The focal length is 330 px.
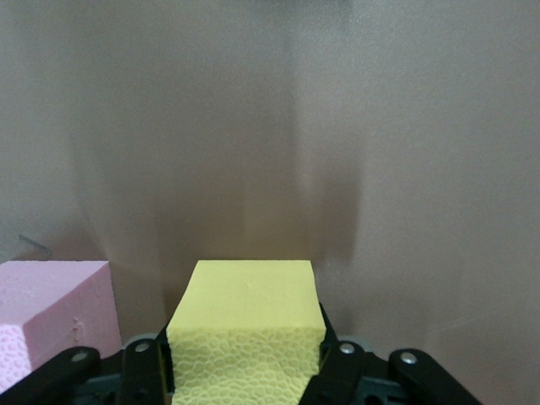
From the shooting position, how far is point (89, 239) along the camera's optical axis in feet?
0.582

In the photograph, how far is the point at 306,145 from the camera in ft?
0.524

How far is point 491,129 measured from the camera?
0.153 m

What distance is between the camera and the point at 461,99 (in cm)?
15.1

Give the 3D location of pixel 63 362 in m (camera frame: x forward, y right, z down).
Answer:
(0.104, -0.067, 0.050)

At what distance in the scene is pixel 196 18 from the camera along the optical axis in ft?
0.489

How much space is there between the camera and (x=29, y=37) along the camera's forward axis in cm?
15.5

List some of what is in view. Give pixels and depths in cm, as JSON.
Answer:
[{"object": "yellow block", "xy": [245, 328], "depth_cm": 11.9}, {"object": "pink block", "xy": [50, 311], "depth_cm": 13.5}]

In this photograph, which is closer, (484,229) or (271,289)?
(271,289)

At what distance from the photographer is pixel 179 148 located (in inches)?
6.42

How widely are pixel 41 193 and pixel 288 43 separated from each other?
14.9 centimetres

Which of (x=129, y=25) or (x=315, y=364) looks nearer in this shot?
(x=315, y=364)

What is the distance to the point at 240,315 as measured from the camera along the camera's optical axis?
125 mm

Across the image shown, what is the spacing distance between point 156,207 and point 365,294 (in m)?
0.120

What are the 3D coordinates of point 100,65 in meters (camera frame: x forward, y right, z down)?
(0.156, -0.083, -0.068)

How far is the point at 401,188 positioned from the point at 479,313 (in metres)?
0.083

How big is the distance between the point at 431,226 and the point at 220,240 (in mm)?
109

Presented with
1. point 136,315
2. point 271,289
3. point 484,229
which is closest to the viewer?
point 271,289
